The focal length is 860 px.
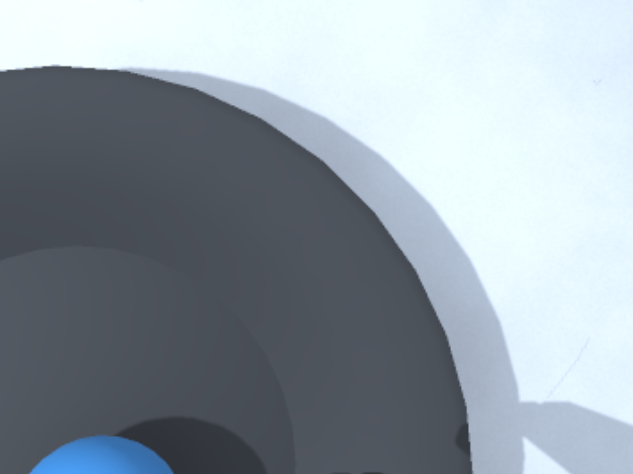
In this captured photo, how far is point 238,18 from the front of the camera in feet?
0.74

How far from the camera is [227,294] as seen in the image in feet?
0.71

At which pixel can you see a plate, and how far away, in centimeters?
[34, 333], 21.8 centimeters

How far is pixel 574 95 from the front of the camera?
0.22m

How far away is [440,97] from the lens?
22.3 cm

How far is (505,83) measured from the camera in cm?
22.3

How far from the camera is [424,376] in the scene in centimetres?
20.2
